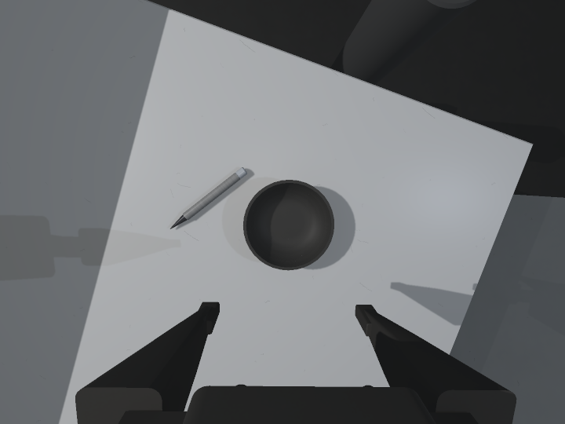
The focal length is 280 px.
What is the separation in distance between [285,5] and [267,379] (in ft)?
3.604

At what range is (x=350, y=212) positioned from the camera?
31.1 cm

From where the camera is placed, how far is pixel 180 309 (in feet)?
1.018

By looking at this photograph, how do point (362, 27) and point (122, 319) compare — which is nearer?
point (122, 319)

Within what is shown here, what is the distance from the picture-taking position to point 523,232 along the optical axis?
593mm

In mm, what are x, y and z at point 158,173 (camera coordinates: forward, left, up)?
(292, 128, 40)

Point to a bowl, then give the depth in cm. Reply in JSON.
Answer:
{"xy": [288, 224], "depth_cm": 30.4}

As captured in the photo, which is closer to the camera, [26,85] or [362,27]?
[26,85]

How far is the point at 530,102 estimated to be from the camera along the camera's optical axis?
1065mm

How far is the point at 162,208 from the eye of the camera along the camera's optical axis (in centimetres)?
29.6

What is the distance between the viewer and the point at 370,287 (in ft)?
1.058

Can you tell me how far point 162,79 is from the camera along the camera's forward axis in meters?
0.282

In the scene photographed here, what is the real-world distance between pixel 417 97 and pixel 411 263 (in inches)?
36.28

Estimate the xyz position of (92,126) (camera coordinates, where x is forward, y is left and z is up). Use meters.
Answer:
(0.282, 0.189, 0.085)

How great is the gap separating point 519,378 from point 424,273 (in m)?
0.401

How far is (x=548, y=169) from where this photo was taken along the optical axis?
1101mm

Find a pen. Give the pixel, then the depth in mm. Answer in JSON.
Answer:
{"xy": [211, 196], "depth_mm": 290}

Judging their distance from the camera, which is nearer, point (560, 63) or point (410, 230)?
point (410, 230)

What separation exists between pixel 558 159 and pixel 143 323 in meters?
1.486
